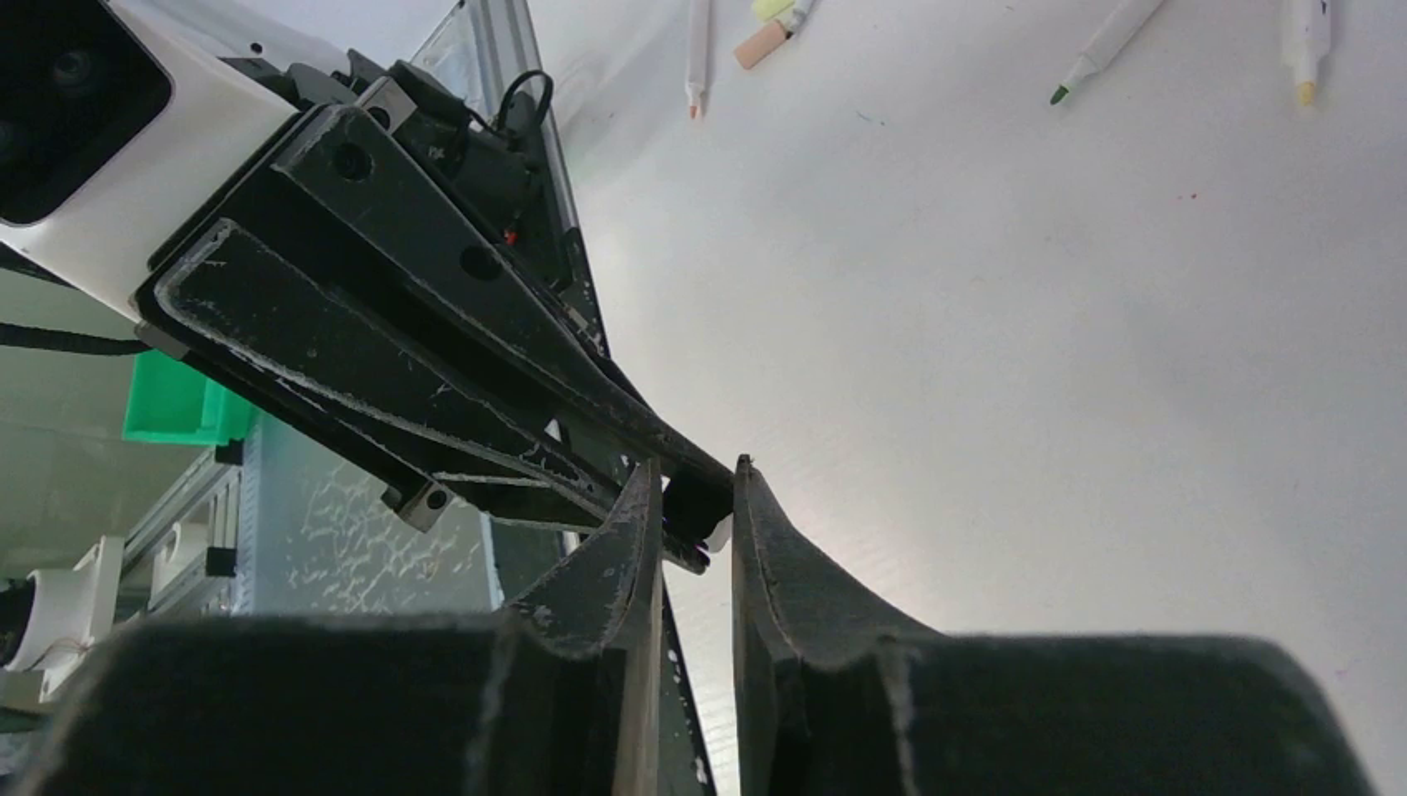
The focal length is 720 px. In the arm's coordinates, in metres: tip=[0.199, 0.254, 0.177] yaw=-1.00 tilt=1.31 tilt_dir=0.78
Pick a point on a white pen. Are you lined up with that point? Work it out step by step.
White pen: at (1301, 58)
Where the gripper would land if lowered vertically: (970, 560)
Gap right in the image ≈ 0.135 m
Gap up in the image ≈ 0.155 m
Image right, in the arm's axes = (cos(yaw), sin(yaw)) = (cos(-1.00), sin(-1.00)) = (0.540, -0.841)
Image up, in the arm's axes = (-sin(yaw), cos(yaw)) = (0.841, 0.540)
Move = gap right × image right + gap up × image up = 0.135 × (0.540, -0.841) + 0.155 × (0.841, 0.540) = (0.203, -0.030) m
Target = tip + move = (0.199, 0.254) + (0.203, -0.030) = (0.402, 0.224) m
Distance to move = √(0.203² + (-0.030)²) = 0.205 m
Lined up (within 0.02 m)? 0.205 ≥ 0.02, so no
